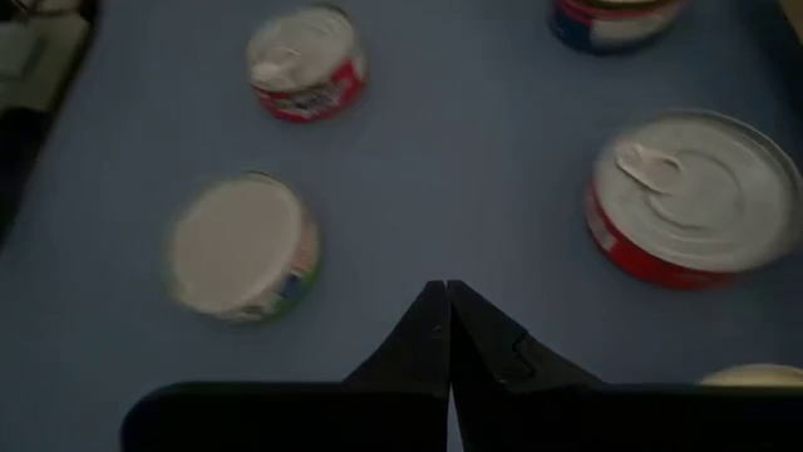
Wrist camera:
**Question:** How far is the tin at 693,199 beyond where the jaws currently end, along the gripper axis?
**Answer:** About 89mm, forward only.

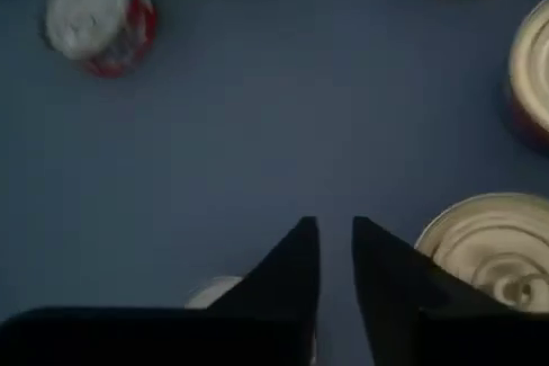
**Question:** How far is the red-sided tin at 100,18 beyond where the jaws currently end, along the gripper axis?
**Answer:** About 199mm, forward only.

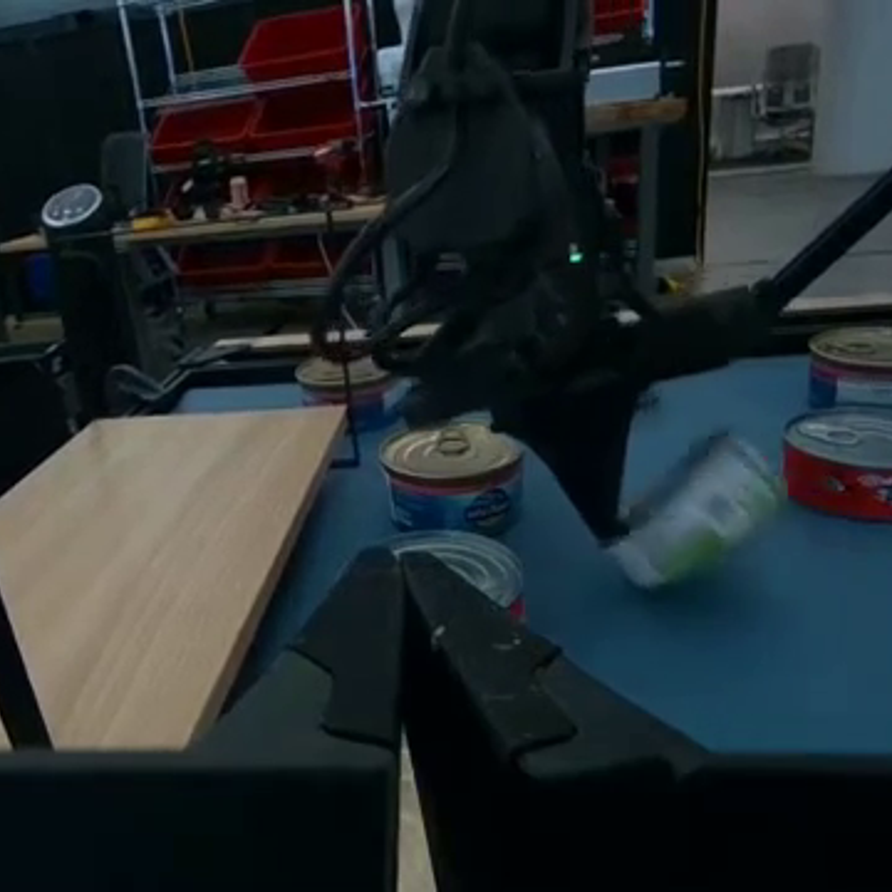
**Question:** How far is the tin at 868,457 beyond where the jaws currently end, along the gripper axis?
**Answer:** About 300mm, forward only.

